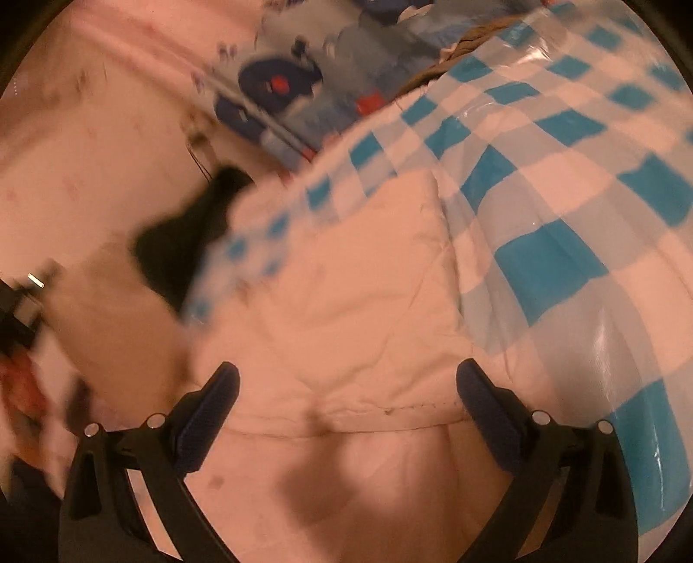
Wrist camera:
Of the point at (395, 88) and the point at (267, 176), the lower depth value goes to the point at (395, 88).
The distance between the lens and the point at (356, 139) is 42.3 cm.
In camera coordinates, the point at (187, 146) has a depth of 80.3 cm.
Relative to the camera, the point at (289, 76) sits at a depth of 57.9 cm.
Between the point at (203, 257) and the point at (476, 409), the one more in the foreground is the point at (476, 409).
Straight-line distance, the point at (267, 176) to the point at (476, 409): 82.6 cm.
